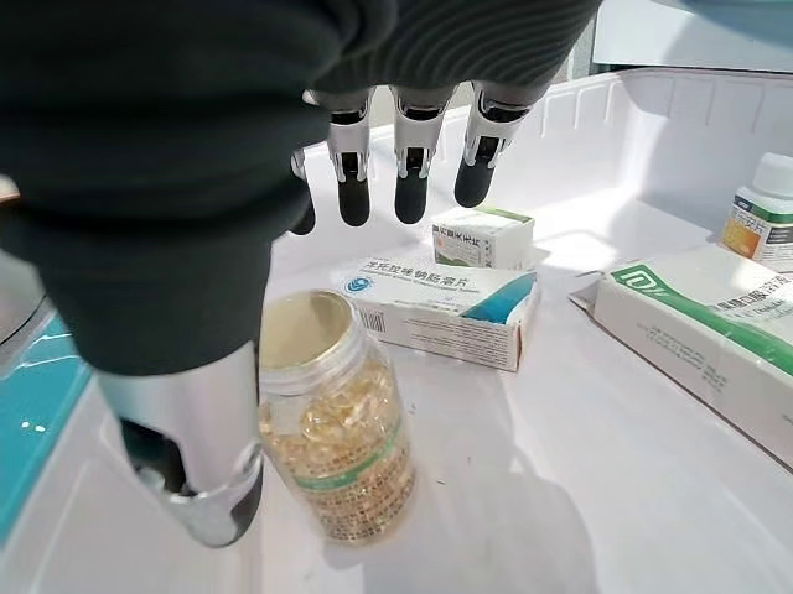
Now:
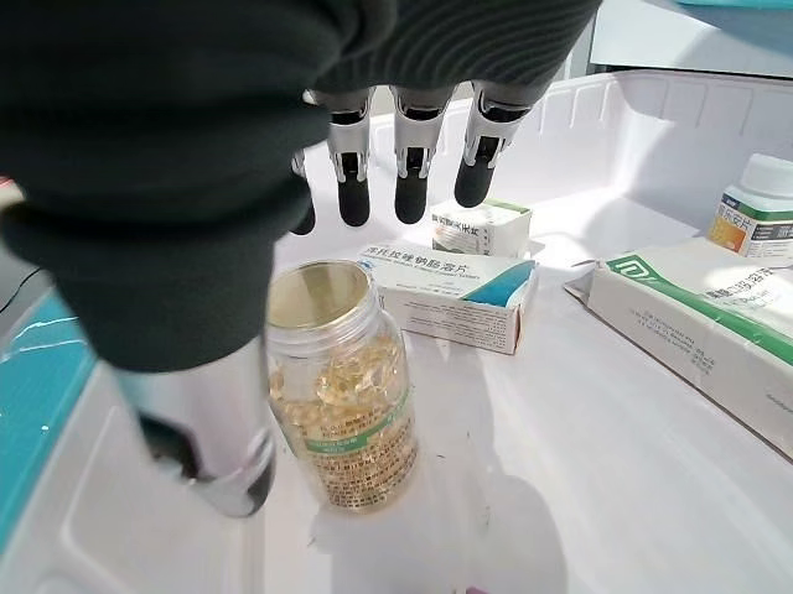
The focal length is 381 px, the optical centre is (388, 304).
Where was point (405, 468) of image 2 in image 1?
[402, 499]
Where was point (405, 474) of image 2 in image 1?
[402, 504]
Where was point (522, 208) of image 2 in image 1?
[524, 217]
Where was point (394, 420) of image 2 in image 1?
[386, 452]
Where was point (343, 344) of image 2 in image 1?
[330, 379]
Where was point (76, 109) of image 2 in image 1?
on the gripper
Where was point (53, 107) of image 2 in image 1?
on the gripper
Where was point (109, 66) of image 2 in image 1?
on the gripper
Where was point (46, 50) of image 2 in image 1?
on the gripper
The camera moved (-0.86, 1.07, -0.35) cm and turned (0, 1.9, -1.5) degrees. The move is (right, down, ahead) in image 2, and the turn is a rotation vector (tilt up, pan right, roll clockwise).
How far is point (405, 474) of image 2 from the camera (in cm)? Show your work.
Same point in image 1: (402, 504)
Lens distortion: small
With the camera's turn undone = (402, 504) rotated by (0, -1.9, 1.5) degrees = (384, 504)
Parallax in y = 504 - 474 = 30 px
Pixels from centre = 504 - 304 = 200 px
Depth = (focal length * move down - pixels from centre * move ahead) / parallax = (381 * 1.07 - 200 * (-0.35)) / 30 = (407.67 - (-70)) / 30 = 477.67 / 30 = 15.9 cm
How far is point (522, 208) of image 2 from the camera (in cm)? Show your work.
Same point in image 1: (524, 217)
Lens distortion: small
With the camera's turn undone = (524, 217) rotated by (0, -1.9, 1.5) degrees = (512, 221)
Parallax in y = 221 - 208 = 13 px
Pixels from centre = 221 - 304 = -83 px
Depth = (focal length * move down - pixels from centre * move ahead) / parallax = (381 * 1.07 - (-83) * (-0.35)) / 13 = (407.67 - 29.05) / 13 = 378.62 / 13 = 29.1 cm
